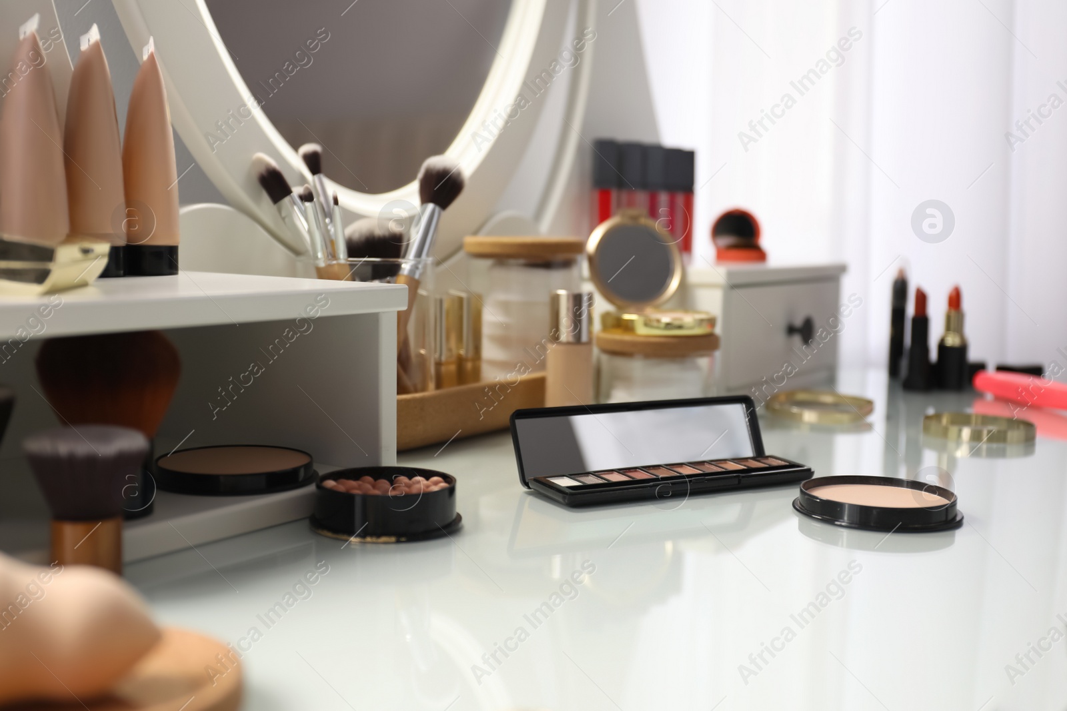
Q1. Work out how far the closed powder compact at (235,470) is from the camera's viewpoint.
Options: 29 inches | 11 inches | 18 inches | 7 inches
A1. 29 inches

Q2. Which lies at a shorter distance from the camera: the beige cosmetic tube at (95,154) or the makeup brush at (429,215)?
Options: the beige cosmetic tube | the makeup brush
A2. the beige cosmetic tube

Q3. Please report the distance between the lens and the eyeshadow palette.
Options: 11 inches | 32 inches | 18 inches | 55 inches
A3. 32 inches

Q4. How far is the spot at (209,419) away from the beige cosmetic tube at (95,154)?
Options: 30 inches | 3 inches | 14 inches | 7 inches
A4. 7 inches

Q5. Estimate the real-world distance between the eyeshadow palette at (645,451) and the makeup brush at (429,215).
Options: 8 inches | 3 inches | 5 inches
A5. 8 inches

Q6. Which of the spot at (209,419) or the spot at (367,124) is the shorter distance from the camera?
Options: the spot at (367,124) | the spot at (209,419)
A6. the spot at (209,419)

